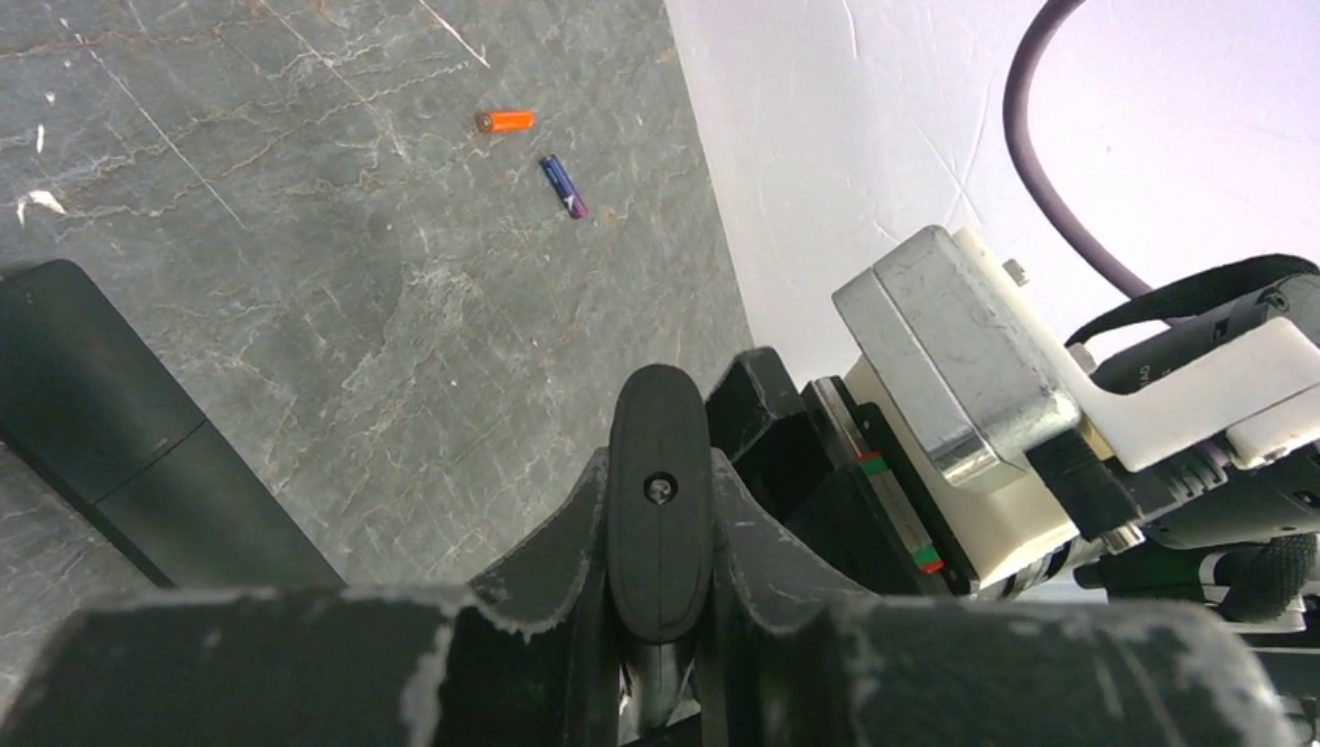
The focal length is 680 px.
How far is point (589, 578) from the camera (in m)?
0.079
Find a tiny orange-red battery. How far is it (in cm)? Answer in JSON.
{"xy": [497, 123], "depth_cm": 36.2}
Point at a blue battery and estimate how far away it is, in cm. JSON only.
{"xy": [551, 164], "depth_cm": 41.2}
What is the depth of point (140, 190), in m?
0.205
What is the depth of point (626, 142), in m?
0.528
